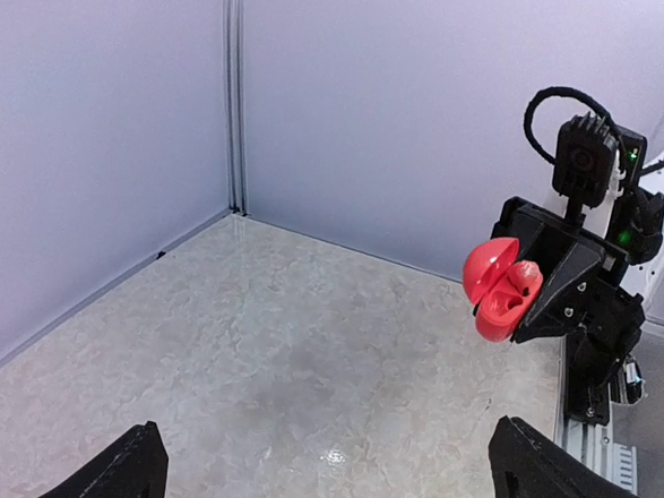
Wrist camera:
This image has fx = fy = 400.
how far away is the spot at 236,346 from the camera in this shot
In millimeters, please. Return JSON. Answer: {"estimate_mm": 528}
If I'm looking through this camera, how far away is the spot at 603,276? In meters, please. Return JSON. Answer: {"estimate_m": 0.223}
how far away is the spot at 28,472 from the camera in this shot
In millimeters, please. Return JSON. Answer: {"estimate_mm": 310}
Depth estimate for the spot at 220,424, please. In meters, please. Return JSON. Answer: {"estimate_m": 0.417}
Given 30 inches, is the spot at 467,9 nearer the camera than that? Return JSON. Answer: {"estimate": true}
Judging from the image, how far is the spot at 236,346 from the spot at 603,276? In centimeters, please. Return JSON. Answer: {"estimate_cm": 45.0}
